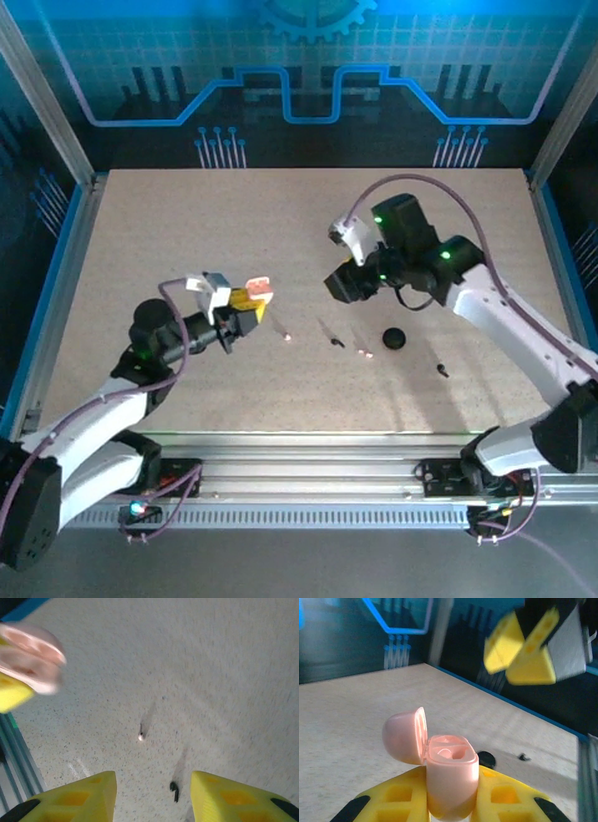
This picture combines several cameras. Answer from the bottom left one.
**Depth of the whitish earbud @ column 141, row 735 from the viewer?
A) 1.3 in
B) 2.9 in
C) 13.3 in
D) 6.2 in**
C)

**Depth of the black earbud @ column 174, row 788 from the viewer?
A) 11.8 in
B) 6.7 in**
A)

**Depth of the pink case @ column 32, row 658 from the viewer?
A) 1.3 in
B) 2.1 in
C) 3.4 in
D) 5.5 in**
D)

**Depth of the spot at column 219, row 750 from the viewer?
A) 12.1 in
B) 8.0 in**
A)

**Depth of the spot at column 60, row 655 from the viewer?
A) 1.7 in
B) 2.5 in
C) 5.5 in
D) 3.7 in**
C)

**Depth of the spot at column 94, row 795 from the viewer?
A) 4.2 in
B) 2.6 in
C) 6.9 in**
B)

